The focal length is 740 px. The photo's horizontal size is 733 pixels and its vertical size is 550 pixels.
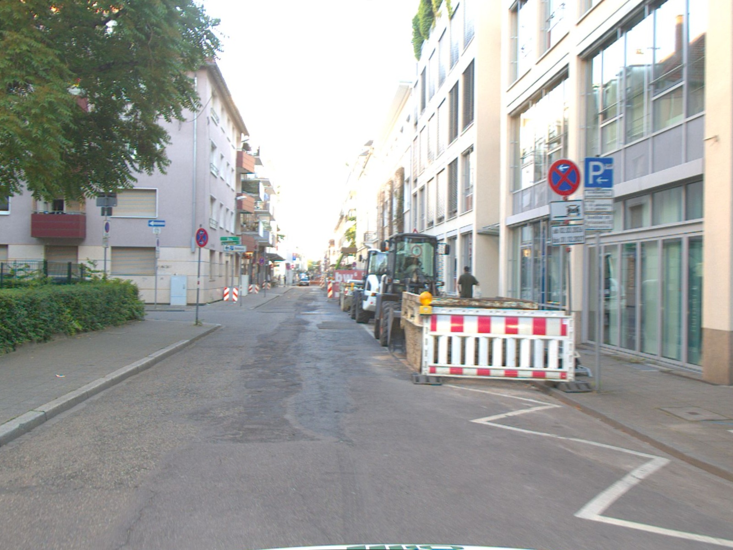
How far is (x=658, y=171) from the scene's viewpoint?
42.9 feet

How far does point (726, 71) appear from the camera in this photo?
10.9 meters

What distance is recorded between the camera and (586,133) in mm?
17168

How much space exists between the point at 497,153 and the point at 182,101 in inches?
497

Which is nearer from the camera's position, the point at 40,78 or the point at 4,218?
the point at 40,78

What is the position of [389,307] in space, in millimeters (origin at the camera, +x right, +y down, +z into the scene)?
(529, 719, 17099)

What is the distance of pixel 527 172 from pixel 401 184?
28.9 meters

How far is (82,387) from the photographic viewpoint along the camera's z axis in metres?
9.99

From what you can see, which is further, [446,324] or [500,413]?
[446,324]

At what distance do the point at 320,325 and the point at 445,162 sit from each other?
1421 centimetres

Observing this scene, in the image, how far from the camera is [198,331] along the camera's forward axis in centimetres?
1972

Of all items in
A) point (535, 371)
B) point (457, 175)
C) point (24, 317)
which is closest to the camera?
point (535, 371)

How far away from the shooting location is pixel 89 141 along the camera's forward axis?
2240 centimetres

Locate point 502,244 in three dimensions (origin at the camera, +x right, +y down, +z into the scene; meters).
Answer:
(4.38, -0.92, 23.88)

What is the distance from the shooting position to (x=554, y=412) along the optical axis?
853 centimetres

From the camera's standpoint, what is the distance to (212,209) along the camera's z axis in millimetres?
41242

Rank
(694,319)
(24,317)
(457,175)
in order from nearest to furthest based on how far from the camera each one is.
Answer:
(694,319)
(24,317)
(457,175)

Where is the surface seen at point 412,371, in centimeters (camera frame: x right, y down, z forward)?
(72, 147, 1177)

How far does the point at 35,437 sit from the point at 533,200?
16527mm

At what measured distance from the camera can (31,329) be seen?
554 inches

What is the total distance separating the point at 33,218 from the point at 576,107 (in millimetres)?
28650

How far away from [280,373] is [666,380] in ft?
18.8

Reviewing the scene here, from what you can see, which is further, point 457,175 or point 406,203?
point 406,203
